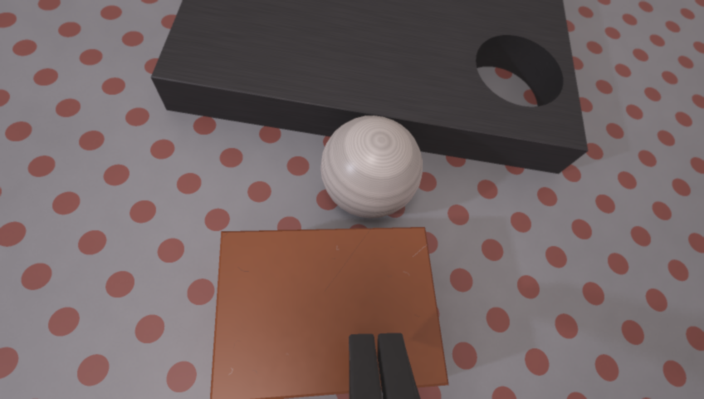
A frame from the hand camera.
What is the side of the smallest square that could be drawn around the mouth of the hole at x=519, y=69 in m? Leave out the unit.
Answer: 0.05
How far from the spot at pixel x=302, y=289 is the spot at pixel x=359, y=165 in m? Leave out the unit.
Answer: 0.05
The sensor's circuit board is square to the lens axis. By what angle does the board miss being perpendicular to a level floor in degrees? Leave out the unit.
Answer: 65
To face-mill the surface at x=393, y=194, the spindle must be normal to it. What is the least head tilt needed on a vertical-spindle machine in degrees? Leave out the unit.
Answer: 61
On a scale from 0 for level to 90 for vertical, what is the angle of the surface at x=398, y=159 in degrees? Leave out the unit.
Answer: 25
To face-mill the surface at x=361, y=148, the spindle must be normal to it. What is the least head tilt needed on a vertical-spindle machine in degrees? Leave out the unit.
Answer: 23
